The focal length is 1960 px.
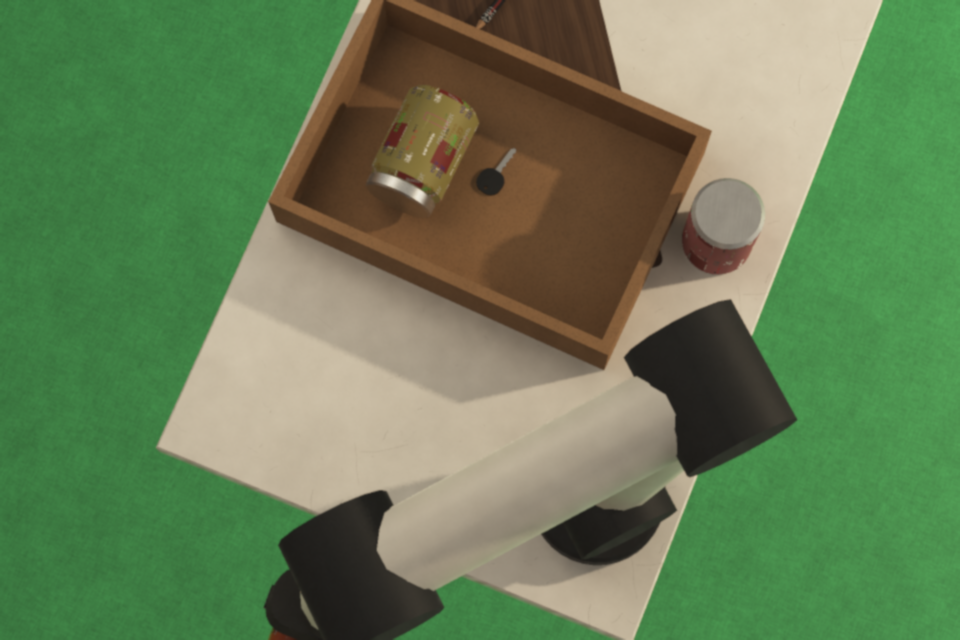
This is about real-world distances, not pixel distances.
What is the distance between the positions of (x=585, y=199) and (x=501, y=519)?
54.5 centimetres

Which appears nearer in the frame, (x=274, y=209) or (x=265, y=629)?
(x=274, y=209)

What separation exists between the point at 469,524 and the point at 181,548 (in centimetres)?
129.7

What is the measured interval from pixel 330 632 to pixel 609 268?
582 mm

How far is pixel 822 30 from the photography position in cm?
211.0

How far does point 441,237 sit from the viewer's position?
205.8 centimetres

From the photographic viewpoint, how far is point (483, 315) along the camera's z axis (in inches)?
80.29

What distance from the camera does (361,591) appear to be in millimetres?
1619

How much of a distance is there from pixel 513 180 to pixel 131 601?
1071 mm

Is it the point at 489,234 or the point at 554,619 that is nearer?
the point at 489,234

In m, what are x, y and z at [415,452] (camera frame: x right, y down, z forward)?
(-0.066, 0.136, 2.009)

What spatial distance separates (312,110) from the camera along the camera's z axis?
2094 mm

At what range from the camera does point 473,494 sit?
5.316ft

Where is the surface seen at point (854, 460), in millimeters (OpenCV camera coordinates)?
(546, 205, 2853)

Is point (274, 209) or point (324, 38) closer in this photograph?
point (274, 209)

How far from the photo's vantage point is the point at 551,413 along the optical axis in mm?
2017

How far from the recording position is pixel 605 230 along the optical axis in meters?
2.058
